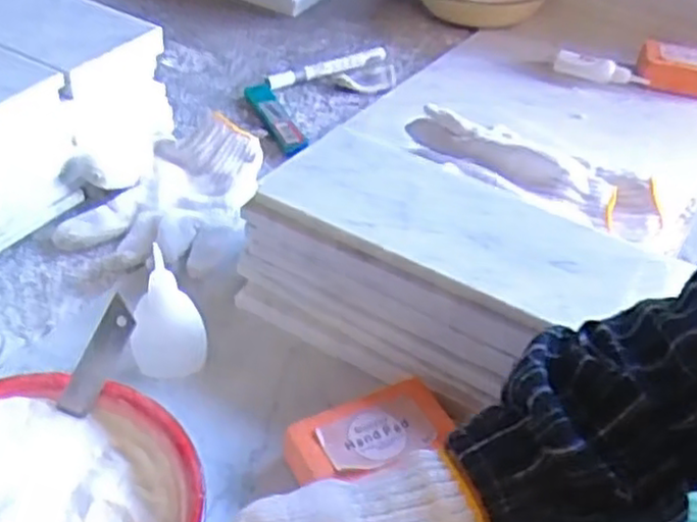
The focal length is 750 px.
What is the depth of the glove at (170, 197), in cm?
58.6
